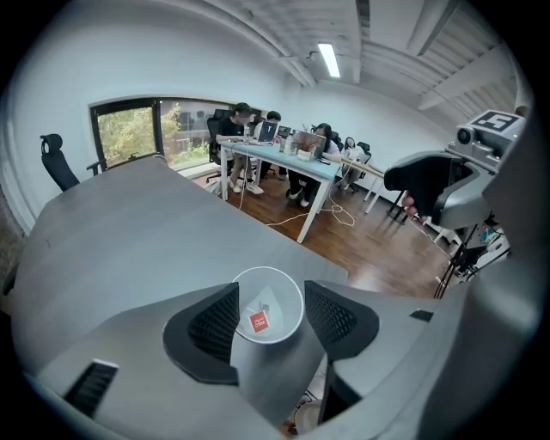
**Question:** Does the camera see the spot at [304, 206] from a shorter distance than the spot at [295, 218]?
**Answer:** No.

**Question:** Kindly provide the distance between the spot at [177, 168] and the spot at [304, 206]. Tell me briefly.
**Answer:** Best guess: 2.23 meters.

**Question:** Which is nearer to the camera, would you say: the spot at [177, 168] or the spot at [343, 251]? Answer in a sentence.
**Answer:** I'd say the spot at [343, 251].

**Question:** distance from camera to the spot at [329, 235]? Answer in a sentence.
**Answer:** I'd say 1.51 meters.

